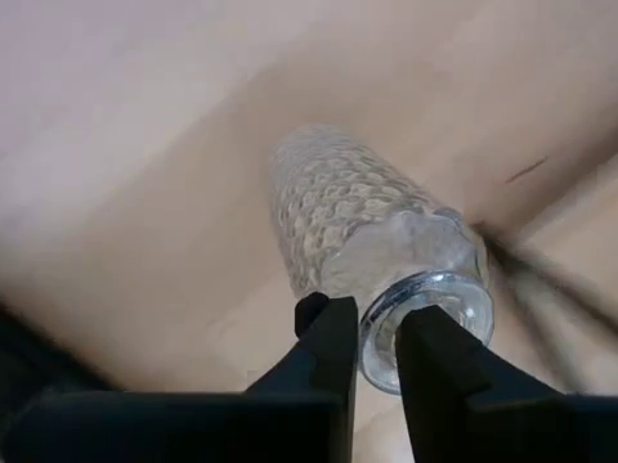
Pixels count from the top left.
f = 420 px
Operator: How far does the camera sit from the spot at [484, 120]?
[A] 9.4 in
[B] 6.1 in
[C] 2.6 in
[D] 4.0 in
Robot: A
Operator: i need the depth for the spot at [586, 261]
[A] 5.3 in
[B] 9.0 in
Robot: B
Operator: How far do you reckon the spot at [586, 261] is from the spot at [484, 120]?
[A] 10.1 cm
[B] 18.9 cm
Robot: A
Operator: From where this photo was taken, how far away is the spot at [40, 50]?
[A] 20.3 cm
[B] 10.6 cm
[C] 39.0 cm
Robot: A
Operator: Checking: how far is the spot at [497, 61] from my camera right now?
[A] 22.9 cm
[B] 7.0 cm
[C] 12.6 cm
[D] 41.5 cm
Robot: A
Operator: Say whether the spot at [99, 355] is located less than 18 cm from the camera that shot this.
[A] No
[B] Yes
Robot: A
